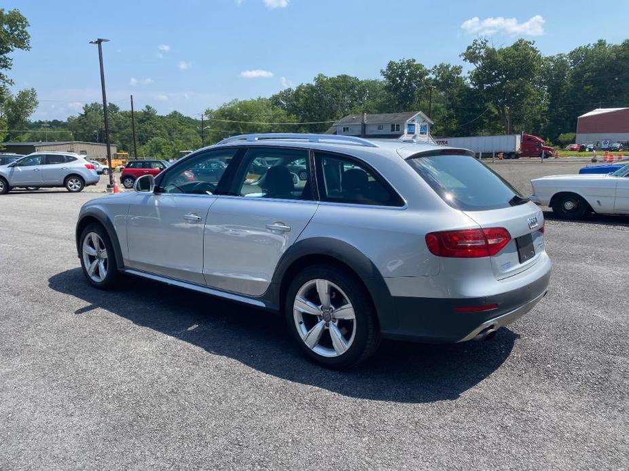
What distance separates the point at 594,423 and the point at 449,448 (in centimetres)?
97

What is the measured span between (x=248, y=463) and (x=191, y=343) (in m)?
1.78

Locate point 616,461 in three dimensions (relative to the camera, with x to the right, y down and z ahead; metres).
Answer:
(1.58, 1.18, 2.63)

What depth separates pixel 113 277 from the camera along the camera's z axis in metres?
5.57

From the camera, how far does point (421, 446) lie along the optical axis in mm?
2773

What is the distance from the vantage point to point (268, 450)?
2738 mm

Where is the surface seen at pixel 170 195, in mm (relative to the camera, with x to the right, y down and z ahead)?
(-1420, -398, 4945)

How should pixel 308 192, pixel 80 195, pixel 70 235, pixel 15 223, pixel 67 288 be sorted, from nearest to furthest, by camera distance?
1. pixel 308 192
2. pixel 67 288
3. pixel 70 235
4. pixel 15 223
5. pixel 80 195

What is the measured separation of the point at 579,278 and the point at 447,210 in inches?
153

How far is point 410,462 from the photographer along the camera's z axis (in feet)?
8.62

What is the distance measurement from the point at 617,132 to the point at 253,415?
3337 inches

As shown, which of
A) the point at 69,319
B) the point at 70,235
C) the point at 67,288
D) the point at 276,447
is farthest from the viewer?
the point at 70,235

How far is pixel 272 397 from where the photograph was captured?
10.9 ft

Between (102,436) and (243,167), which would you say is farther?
(243,167)

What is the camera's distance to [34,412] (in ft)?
10.3

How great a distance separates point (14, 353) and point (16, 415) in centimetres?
109

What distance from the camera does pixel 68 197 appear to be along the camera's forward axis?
19.0 meters

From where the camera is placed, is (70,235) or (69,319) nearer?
(69,319)

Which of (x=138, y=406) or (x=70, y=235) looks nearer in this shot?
(x=138, y=406)

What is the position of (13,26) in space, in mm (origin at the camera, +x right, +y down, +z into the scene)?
(-29527, -20539, 49281)

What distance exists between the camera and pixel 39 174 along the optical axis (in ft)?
68.9

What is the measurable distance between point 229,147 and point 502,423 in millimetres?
3131

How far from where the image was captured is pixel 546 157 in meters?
52.9
